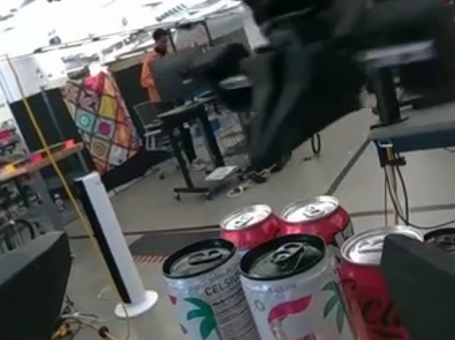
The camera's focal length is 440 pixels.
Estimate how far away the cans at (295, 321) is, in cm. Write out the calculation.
Actual span ≈ 5.0 cm
Opposite edges: (258, 331), (344, 310)
Span in the image = sqrt((344 - 258)^2 + (331 - 310)^2) = 89 px
Depth = focal length * actual span / span in the image = 440 * 5.0 / 89 = 24.7 cm
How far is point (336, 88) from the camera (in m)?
0.281
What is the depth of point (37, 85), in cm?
524.7
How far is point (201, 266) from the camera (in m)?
0.296
